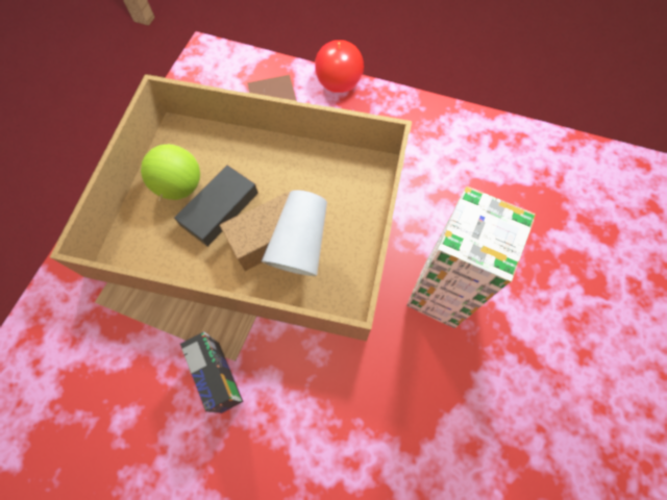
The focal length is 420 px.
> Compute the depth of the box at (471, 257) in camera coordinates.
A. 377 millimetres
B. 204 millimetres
A. 377 millimetres
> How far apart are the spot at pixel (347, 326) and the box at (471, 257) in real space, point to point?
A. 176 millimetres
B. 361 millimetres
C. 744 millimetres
A. 176 millimetres
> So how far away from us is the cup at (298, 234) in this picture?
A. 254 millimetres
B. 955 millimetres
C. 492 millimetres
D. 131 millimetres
C. 492 millimetres
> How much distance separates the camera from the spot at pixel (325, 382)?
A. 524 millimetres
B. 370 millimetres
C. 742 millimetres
A. 524 millimetres
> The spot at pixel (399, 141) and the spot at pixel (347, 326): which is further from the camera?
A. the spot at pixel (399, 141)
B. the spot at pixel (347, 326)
A. the spot at pixel (399, 141)
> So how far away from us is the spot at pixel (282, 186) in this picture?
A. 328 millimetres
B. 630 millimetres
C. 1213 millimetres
B. 630 millimetres
